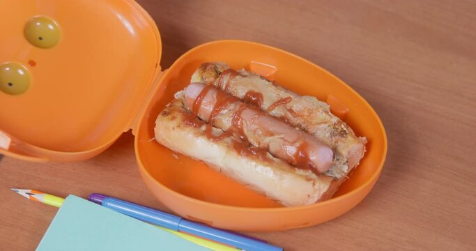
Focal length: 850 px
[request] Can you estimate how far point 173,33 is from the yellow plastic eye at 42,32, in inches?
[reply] They're about 5 in apart.
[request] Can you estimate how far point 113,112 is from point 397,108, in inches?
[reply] They're about 9 in apart.
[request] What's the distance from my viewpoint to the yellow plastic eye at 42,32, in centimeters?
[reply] 64 cm from the camera.
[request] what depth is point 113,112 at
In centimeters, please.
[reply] About 64 cm.
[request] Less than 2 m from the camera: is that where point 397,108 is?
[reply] yes
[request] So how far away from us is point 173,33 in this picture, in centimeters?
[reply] 71 cm, roughly.
